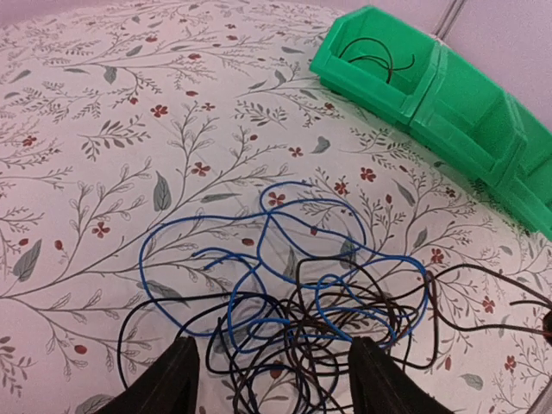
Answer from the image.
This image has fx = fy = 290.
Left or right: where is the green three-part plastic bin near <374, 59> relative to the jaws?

right

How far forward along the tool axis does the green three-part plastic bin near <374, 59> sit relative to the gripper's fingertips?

37.8 centimetres

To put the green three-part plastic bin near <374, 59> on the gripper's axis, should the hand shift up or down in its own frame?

up

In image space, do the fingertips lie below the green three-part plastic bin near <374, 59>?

yes

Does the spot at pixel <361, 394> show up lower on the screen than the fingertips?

yes

